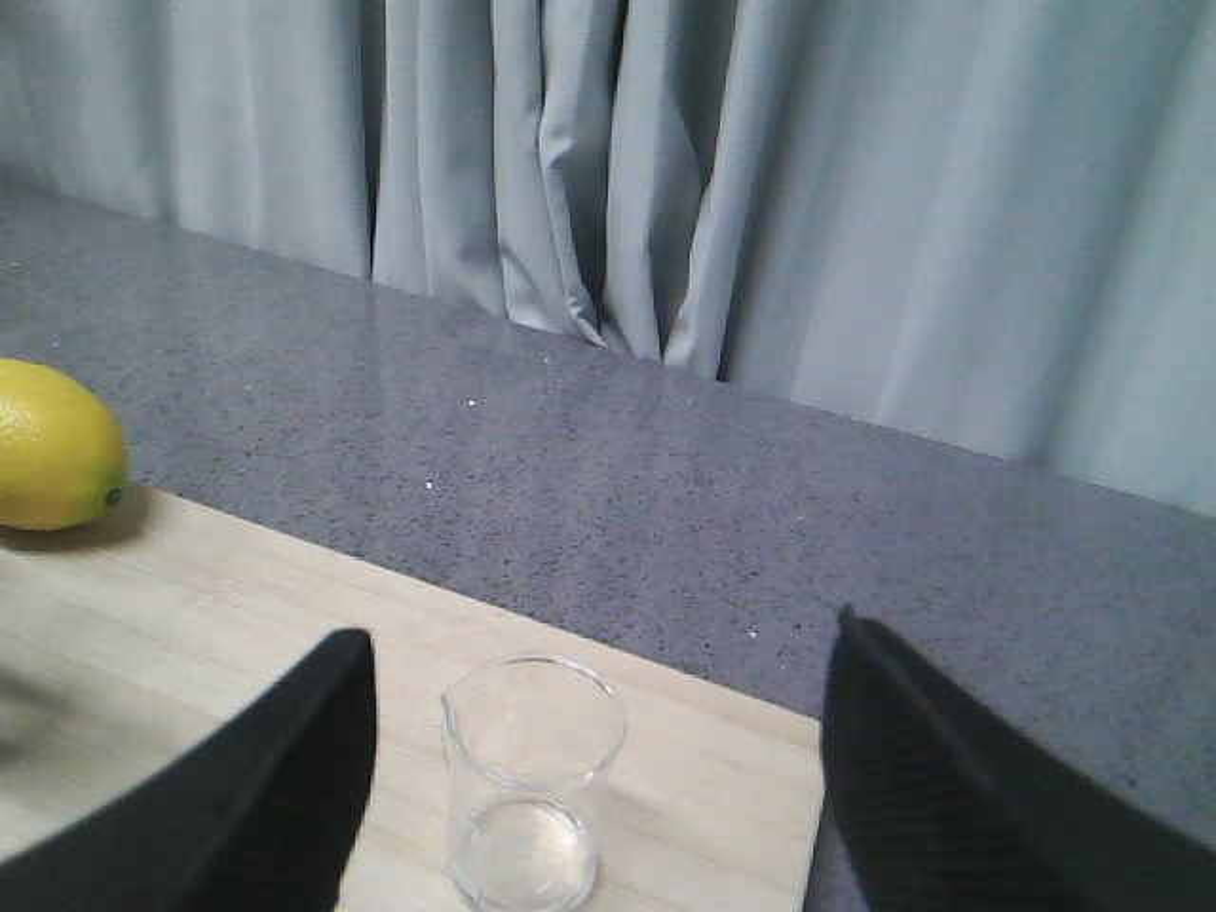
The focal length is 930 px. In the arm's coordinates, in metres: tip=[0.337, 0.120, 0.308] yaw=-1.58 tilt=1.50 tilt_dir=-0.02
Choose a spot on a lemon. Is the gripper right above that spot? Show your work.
Lemon: at (61, 436)
Where the gripper would land: below the picture
Offset right in the picture ≈ -0.203 m
Offset up in the picture ≈ 0.241 m
Picture right, in the arm's axes = (cos(yaw), sin(yaw)) = (cos(-1.58), sin(-1.58)) = (-0.009, -1.000)
Picture up, in the arm's axes = (-sin(yaw), cos(yaw)) = (1.000, -0.009)
Move = offset right · picture right + offset up · picture up = -0.203 · (-0.009, -1.000) + 0.241 · (1.000, -0.009) = (0.243, 0.201) m
New position = tip + move = (0.337, 0.120) + (0.243, 0.201) = (0.580, 0.321) m
Distance to move = √(0.243² + 0.201²) = 0.315 m
Lined up (within 0.02 m)? 0.315 ≥ 0.02, so no
